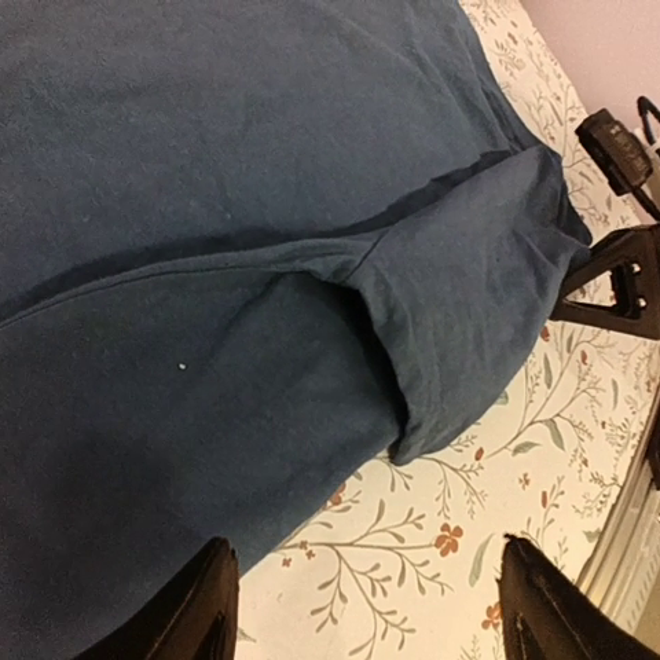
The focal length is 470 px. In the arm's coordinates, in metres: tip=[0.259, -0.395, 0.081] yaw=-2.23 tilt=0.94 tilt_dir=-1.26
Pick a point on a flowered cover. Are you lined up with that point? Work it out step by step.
Flowered cover: pixel (388, 578)
Going straight down, the gripper lands at: (245, 522)
Gap right in the picture ≈ 0.071 m
Gap up in the picture ≈ -0.031 m
Picture right, in the arm's axes = (cos(yaw), sin(yaw)) = (cos(-2.23), sin(-2.23)) = (-0.612, -0.790)
Picture up, in the arm's axes = (-sin(yaw), cos(yaw)) = (0.790, -0.612)
Move = gap right × picture right + gap up × picture up = 0.071 × (-0.612, -0.790) + (-0.031) × (0.790, -0.612) = (-0.068, -0.037) m
Target = tip + move = (0.259, -0.395) + (-0.068, -0.037) = (0.191, -0.432) m
Length of the move = √((-0.068)² + (-0.037)²) = 0.077 m
Lined up (within 0.02 m)? 0.077 ≥ 0.02, so no
